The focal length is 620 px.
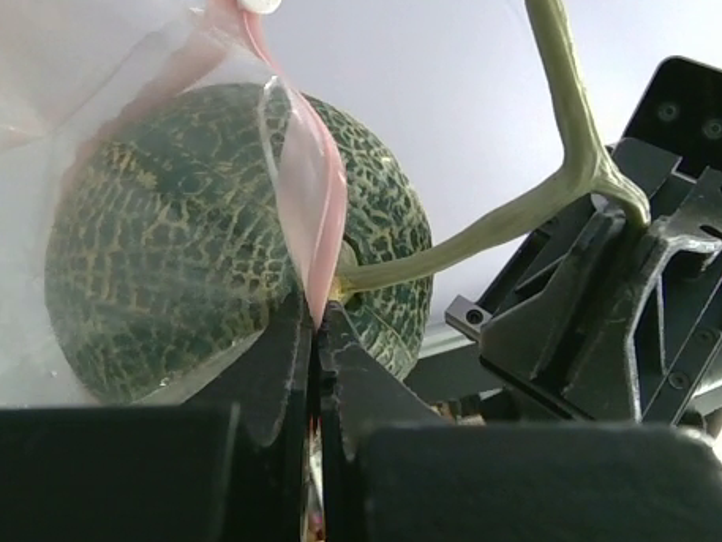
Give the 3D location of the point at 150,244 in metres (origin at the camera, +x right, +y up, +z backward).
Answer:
(-0.052, 0.007, -0.150)

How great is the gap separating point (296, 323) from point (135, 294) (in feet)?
0.166

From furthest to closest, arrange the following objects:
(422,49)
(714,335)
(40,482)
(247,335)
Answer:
(422,49)
(714,335)
(247,335)
(40,482)

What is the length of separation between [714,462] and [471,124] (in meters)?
0.557

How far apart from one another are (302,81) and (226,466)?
0.492 m

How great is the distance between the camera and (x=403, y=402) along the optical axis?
3.50 inches

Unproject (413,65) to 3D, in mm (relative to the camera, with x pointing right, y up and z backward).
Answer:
(44, 174, -516)

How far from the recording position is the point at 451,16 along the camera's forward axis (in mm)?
500

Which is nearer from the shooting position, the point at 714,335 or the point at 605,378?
the point at 605,378

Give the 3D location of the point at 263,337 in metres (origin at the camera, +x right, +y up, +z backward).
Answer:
(-0.018, -0.012, -0.115)

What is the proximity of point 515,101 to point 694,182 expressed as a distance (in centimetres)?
37.0

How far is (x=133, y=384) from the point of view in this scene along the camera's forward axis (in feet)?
0.487

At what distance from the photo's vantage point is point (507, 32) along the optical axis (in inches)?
20.60

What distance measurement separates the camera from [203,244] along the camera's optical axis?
148 mm

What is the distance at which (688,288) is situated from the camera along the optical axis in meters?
0.209

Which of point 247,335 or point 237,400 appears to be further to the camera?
point 247,335

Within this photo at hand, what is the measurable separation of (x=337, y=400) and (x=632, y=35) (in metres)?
0.583

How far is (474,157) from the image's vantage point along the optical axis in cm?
59.0

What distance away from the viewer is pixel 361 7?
47.3 cm

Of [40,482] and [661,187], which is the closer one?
[40,482]

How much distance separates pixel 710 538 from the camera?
0.033m

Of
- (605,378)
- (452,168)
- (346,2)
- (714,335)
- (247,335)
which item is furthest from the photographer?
(452,168)

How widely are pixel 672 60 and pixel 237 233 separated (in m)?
0.202
